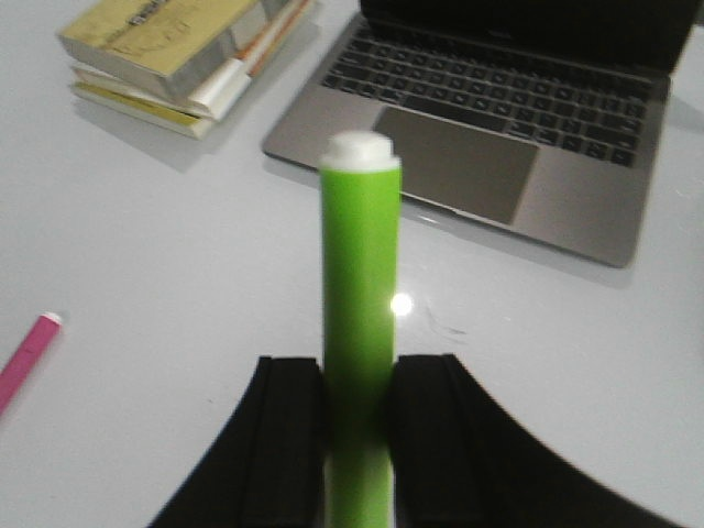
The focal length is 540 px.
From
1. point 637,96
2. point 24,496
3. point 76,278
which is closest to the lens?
point 24,496

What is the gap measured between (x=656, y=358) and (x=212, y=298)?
0.302 meters

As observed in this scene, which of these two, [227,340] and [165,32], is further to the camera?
[165,32]

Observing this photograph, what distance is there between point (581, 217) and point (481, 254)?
79mm

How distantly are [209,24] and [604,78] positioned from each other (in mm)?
349

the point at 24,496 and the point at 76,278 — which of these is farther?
the point at 76,278

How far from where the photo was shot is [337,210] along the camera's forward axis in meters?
0.094

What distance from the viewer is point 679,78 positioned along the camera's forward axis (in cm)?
49.1

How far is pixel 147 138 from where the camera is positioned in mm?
502

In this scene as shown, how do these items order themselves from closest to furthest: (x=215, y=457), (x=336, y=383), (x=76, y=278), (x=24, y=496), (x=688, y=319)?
(x=215, y=457) → (x=336, y=383) → (x=24, y=496) → (x=688, y=319) → (x=76, y=278)

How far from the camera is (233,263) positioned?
41.6 centimetres

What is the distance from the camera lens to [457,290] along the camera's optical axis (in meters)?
0.387

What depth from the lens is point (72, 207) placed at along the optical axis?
46.2 centimetres

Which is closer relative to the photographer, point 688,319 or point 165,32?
point 688,319

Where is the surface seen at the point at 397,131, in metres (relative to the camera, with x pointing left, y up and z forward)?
(-0.043, 0.104, 0.470)

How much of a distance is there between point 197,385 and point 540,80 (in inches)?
15.24

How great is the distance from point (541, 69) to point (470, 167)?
13.8 cm

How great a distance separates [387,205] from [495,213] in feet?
1.102

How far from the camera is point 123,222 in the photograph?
0.448 meters

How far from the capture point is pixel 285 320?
1.261ft

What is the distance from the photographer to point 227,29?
0.471 m

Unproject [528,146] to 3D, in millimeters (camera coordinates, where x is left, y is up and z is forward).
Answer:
(-148, 86, 447)

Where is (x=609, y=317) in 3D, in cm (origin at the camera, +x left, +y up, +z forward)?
(-17.6, -4.4, 36.7)
